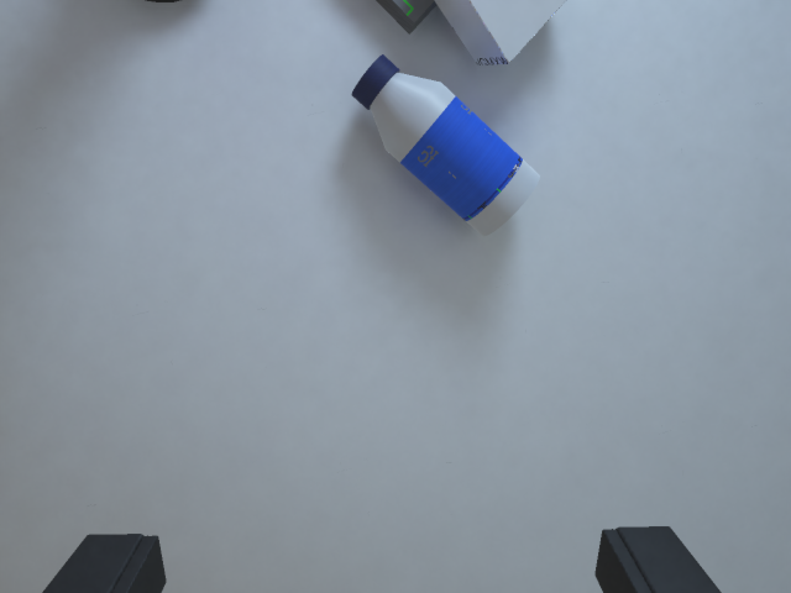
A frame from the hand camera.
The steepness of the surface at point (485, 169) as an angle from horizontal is 4°.
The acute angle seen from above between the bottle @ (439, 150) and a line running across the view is 40°.
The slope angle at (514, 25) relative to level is 22°.
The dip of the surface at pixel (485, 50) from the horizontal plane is 90°.
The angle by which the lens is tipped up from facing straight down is 10°.
